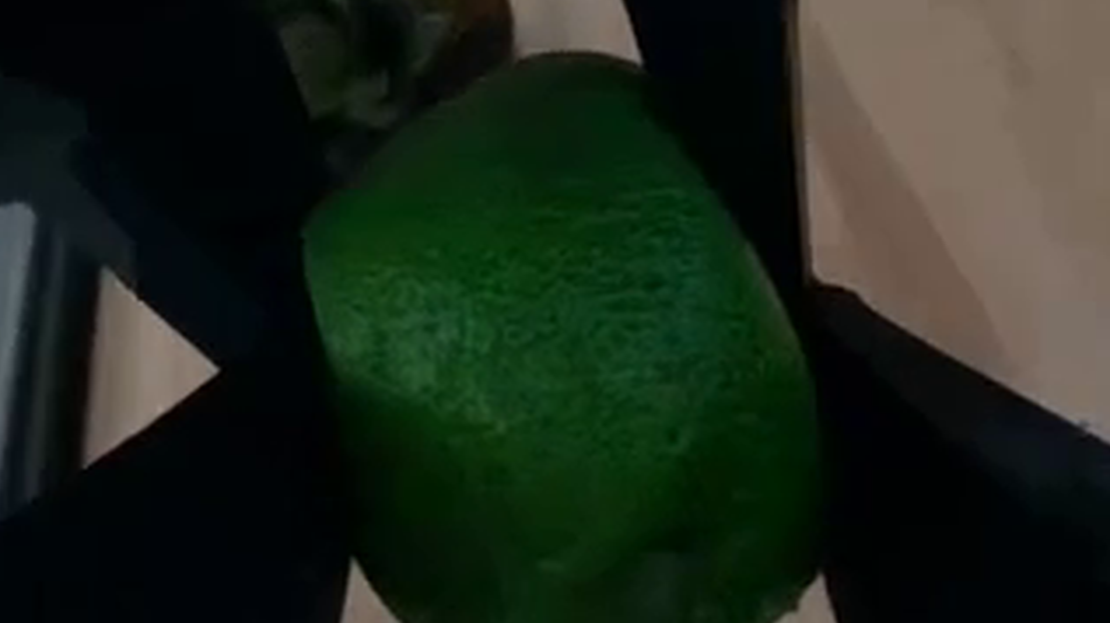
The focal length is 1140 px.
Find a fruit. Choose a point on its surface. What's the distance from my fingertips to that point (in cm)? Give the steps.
Where the fingertips would meet: pixel (592, 355), depth ≈ 11.0 cm
Fruit: pixel (562, 344), depth ≈ 8.3 cm
Forward = object depth - fingertip depth = 8.3 - 11.0 = -2.7 cm
Right of the fingertips ≈ -0.5 cm
Down from the fingertips ≈ -0.5 cm
Straight-line distance = √(forward² + right² + down²) = √((-2.7)² + (-0.5)² + (-0.5)²) = 2.8 cm
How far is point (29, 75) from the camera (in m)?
0.110
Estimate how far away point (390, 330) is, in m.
0.087
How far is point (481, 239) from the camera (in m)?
0.088
